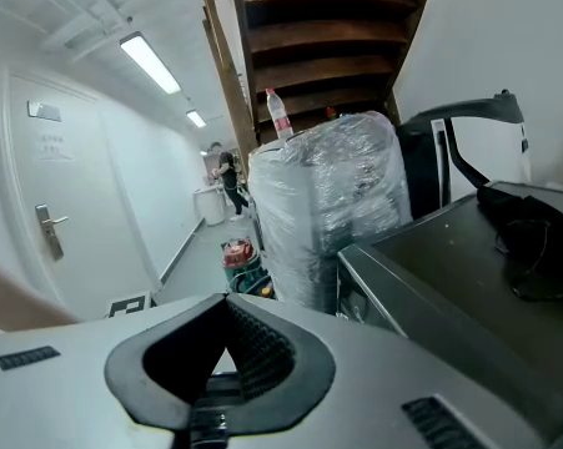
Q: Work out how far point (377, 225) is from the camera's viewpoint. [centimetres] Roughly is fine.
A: approx. 64 cm
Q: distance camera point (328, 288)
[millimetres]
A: approx. 668 mm
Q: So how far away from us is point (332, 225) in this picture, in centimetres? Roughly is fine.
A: approx. 60 cm
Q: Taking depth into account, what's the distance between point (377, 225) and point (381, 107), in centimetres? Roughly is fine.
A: approx. 155 cm
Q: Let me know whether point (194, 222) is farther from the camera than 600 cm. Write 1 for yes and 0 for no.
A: 0
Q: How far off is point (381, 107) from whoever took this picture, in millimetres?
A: approx. 1563 mm
